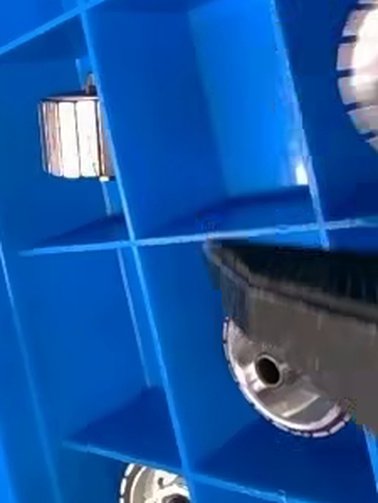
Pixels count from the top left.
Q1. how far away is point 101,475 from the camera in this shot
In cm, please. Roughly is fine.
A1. Approximately 18 cm.

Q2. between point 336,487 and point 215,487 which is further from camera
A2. Point 215,487 is deeper.

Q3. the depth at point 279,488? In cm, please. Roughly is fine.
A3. 14 cm from the camera.

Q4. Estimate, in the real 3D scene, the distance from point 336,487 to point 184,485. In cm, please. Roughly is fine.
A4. I get 5 cm.

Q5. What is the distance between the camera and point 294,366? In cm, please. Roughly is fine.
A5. That's 8 cm.

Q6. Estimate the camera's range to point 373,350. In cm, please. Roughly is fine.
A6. About 7 cm from the camera.

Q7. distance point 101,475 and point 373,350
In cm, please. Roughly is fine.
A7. Around 14 cm, point to point.

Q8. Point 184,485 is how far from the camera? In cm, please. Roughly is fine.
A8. Approximately 17 cm.

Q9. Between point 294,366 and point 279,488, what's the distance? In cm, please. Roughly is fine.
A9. It comes to 8 cm.

